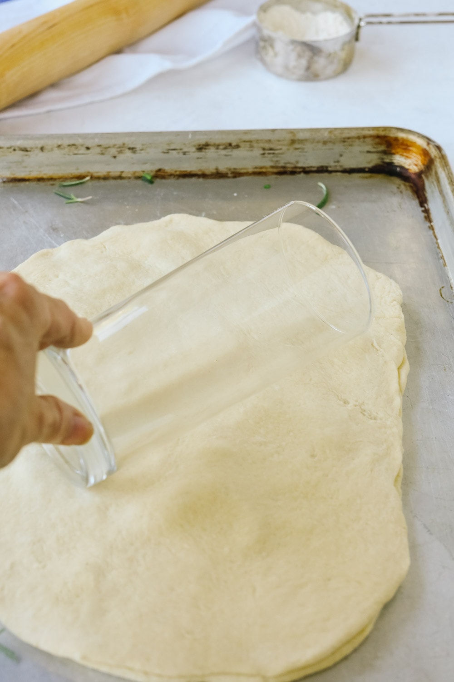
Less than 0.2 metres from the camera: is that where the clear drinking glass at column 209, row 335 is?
No.
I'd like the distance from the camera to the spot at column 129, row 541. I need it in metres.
0.346 metres.
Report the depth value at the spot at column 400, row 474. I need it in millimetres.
379 millimetres.
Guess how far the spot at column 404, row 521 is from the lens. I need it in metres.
0.365 metres.
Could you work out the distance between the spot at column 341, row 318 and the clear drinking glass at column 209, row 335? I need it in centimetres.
5.8 centimetres.
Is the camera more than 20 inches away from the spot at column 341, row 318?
No.
